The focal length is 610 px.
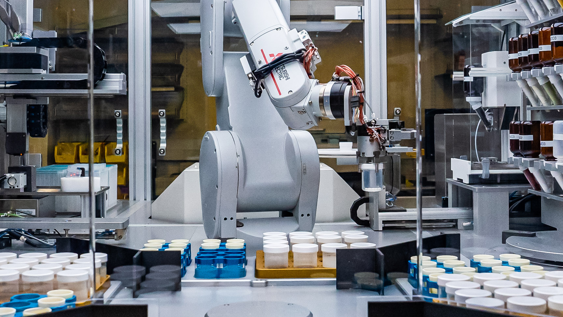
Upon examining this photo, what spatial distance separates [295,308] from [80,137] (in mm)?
1023

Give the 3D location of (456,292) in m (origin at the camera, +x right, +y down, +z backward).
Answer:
(0.43, 0.33, -1.51)

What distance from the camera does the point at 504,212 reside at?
308cm

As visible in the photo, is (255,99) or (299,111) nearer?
(299,111)

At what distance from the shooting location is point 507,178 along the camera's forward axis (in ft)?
10.2

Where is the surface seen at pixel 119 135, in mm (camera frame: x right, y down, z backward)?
(-1132, -159, -4189)

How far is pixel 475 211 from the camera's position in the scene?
109 inches

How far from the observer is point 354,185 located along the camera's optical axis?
4.01 metres

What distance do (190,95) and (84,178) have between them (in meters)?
1.93

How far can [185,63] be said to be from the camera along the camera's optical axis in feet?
15.3

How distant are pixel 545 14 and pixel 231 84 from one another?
5.14 feet

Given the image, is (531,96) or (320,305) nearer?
(320,305)

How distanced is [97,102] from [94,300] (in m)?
1.14

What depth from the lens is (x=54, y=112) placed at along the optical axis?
3.01 meters

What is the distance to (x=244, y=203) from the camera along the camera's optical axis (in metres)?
3.06

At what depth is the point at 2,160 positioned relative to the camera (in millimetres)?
3186

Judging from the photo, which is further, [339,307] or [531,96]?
[531,96]

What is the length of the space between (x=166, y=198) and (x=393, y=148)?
2.08m

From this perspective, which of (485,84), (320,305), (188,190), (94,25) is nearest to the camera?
(320,305)

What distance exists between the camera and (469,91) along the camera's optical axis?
2.61 metres

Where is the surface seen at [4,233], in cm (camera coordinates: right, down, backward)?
(-127, 34, -271)

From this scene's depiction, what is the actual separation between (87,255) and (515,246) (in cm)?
187

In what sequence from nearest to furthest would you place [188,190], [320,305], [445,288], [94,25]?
1. [445,288]
2. [320,305]
3. [94,25]
4. [188,190]
